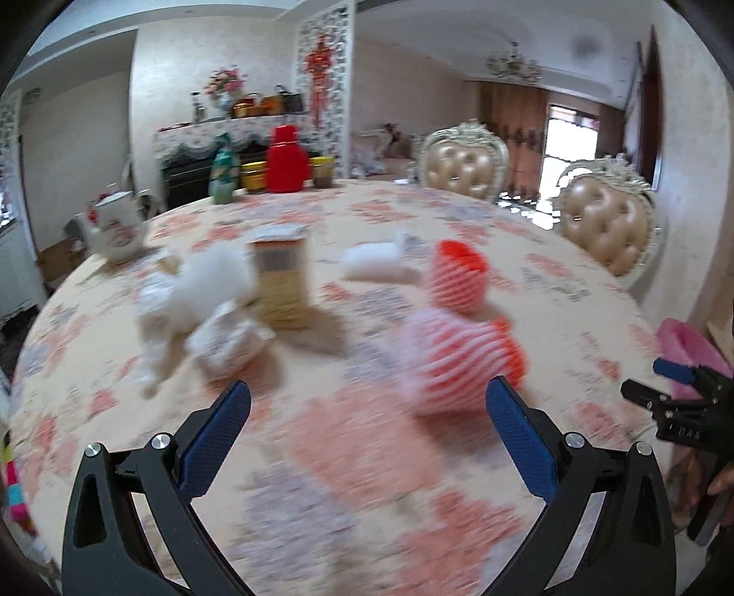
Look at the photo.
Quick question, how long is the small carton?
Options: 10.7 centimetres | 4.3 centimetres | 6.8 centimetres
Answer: 10.7 centimetres
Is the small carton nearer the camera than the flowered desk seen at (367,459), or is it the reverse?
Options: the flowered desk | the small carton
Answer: the flowered desk
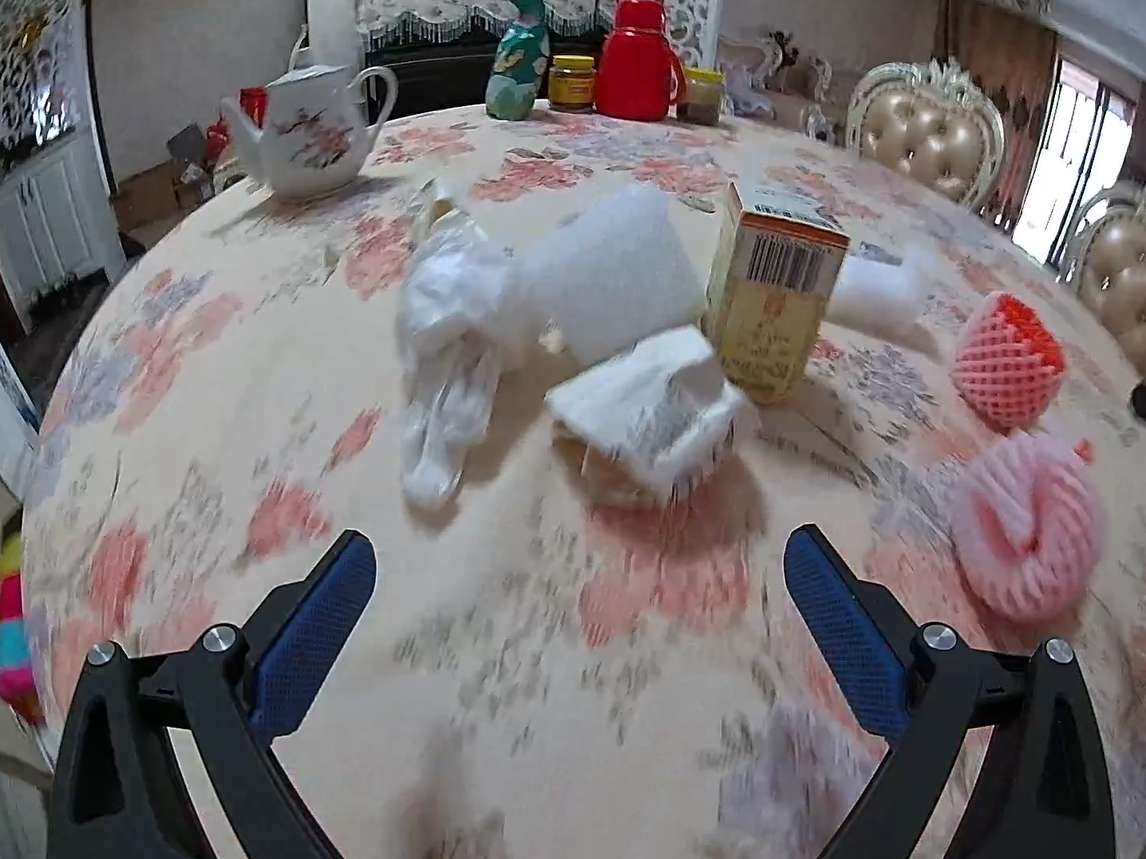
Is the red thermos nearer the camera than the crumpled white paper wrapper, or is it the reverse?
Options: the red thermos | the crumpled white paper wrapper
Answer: the crumpled white paper wrapper
